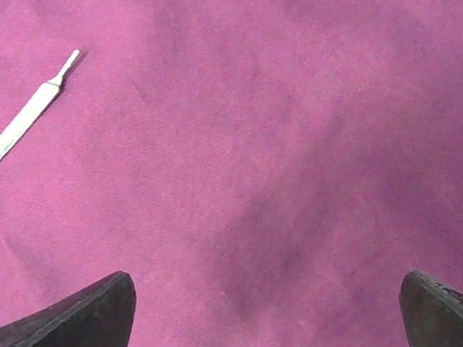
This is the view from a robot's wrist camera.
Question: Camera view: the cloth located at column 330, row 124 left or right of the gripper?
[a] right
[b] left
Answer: [a] right

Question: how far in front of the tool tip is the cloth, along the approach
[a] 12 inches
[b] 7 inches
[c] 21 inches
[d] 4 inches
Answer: [d] 4 inches

